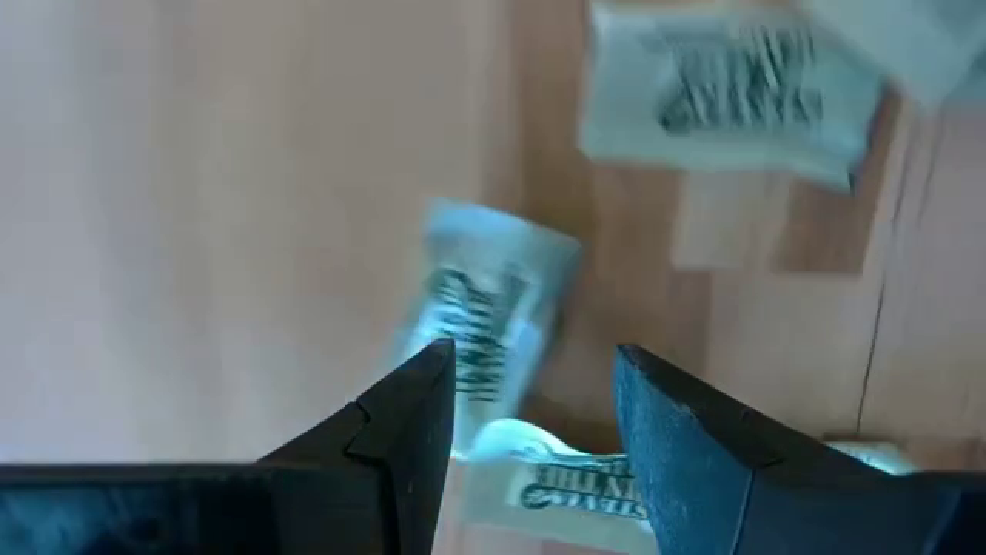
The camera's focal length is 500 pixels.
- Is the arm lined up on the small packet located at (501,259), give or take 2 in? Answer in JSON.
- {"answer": true}
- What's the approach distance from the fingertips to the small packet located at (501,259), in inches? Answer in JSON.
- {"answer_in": 0.5}
